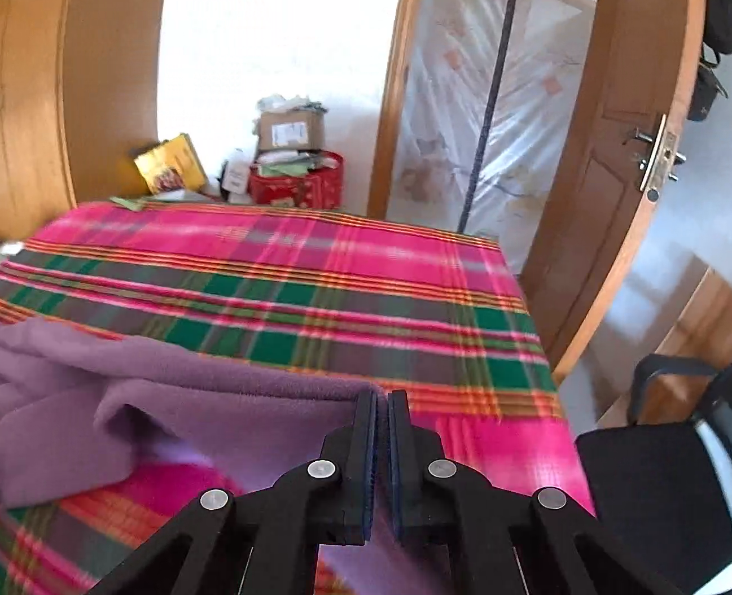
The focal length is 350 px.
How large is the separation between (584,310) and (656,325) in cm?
50.4

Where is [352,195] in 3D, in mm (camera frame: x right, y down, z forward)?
(-56, -403, 1345)

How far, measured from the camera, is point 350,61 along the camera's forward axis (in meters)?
1.04

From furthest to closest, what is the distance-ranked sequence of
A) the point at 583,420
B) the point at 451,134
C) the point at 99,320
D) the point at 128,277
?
the point at 451,134 → the point at 583,420 → the point at 128,277 → the point at 99,320

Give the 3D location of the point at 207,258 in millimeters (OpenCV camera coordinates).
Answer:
(-183, -45, 373)

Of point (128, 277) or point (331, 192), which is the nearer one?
point (128, 277)

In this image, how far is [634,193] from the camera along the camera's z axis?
0.56 meters

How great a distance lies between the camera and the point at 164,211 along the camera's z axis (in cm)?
46.8

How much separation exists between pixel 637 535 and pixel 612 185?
0.84 meters

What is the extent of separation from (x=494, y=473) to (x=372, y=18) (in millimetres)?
1319

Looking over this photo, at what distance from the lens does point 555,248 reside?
1.29 m

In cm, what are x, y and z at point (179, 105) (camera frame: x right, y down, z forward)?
(-78.9, -80.3, 114.6)

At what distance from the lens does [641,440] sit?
1.799 feet

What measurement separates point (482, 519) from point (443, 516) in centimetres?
1.1

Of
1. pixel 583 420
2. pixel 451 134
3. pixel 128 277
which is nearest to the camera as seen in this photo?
pixel 128 277

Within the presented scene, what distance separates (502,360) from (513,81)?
1.49 m

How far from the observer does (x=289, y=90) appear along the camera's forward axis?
111.4 cm

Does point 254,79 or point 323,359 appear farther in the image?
point 254,79

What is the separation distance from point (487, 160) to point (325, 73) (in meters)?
0.84

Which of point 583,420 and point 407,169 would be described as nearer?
point 583,420

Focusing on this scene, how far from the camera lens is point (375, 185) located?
51.95 inches

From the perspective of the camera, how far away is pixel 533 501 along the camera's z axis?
61 millimetres

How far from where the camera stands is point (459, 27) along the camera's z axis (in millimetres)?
1122
